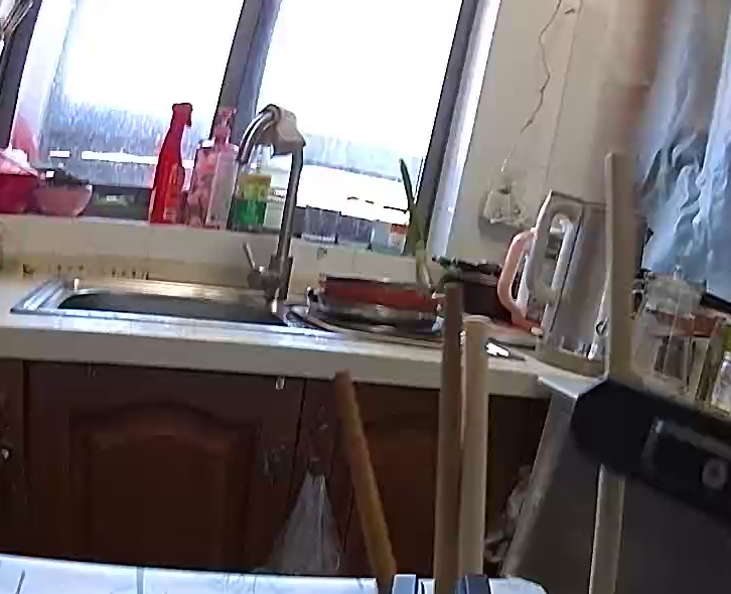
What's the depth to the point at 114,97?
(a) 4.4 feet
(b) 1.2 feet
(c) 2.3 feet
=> (a) 4.4 feet
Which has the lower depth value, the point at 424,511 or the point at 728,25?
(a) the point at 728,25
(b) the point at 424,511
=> (b) the point at 424,511
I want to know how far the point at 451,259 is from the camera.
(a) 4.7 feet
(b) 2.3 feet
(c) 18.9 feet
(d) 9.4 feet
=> (a) 4.7 feet
